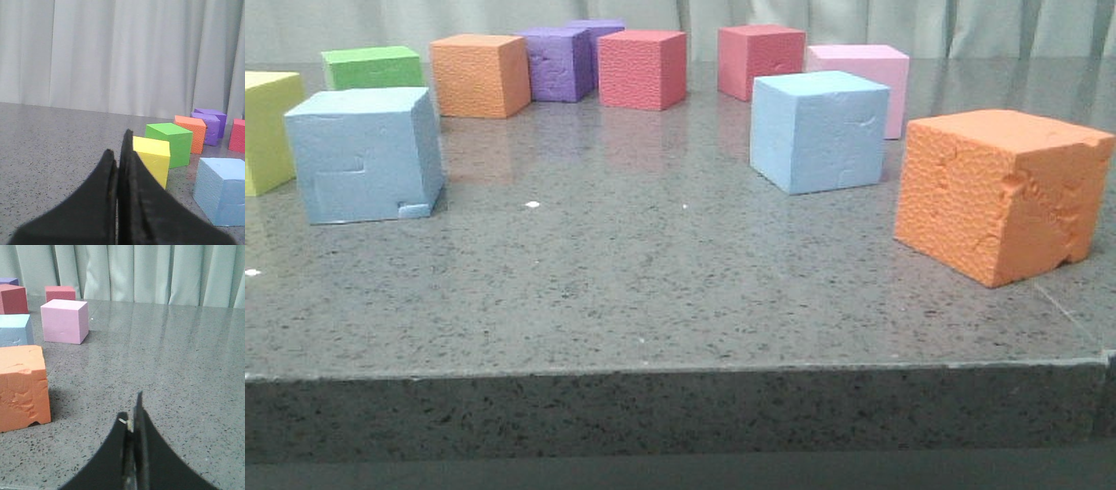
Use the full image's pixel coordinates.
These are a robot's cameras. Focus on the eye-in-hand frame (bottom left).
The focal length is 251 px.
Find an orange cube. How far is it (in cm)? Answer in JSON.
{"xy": [7, 388], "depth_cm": 21.5}
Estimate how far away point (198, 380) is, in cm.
33.6
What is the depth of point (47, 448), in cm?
21.6
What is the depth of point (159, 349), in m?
0.426
